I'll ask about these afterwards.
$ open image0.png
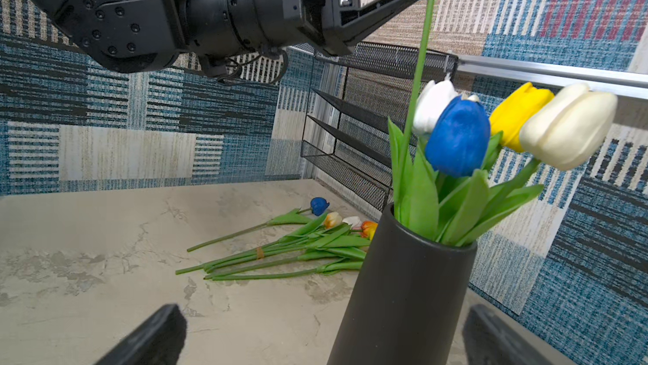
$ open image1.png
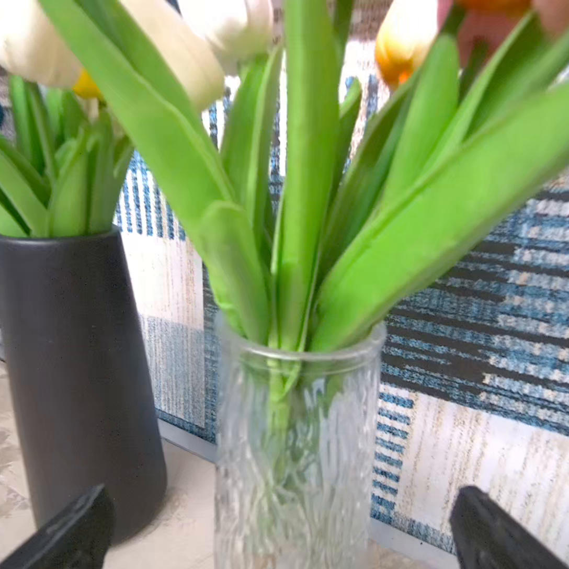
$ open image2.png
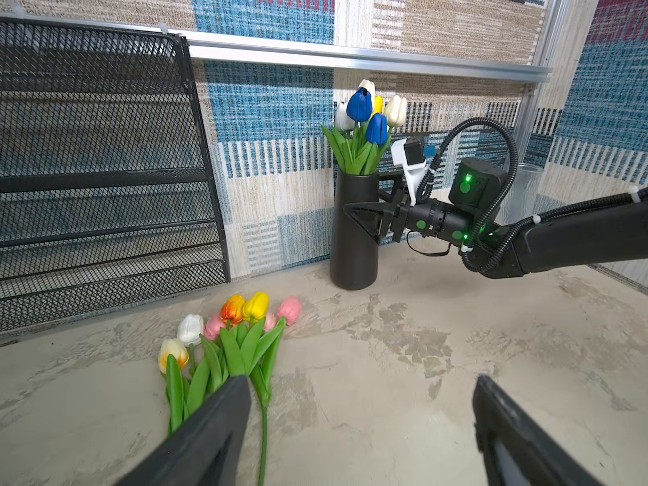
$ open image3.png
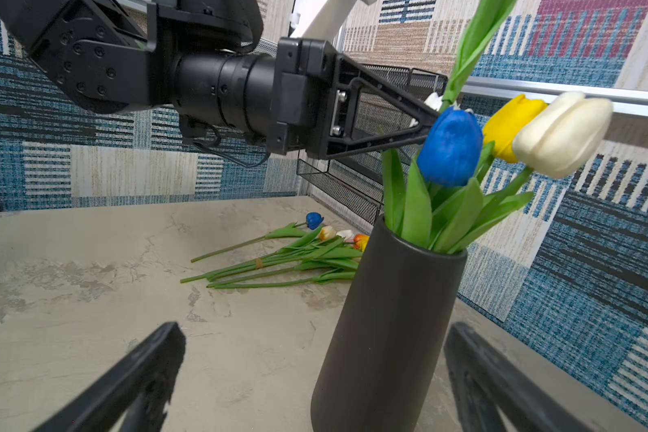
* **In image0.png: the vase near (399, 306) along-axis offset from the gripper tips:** 8 cm.
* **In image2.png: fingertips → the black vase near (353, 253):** 41 cm.
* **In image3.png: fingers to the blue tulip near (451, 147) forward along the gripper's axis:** 9 cm.
